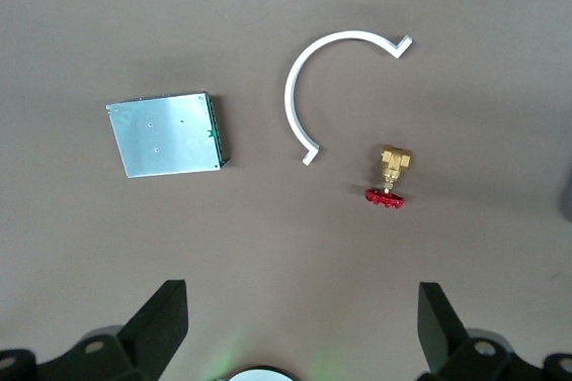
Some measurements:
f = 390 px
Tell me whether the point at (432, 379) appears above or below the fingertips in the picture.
In the picture, the point at (432, 379) is below the fingertips.

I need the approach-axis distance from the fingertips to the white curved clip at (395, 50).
The gripper's remaining advance to be level with the white curved clip at (395, 50) is 30.1 cm.

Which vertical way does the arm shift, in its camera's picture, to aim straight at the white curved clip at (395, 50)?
For pointing at the white curved clip at (395, 50), the required shift in the wrist image is up.

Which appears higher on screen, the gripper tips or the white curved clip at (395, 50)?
In the image, the white curved clip at (395, 50) appears higher than the gripper tips.

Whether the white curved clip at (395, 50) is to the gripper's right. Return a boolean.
true

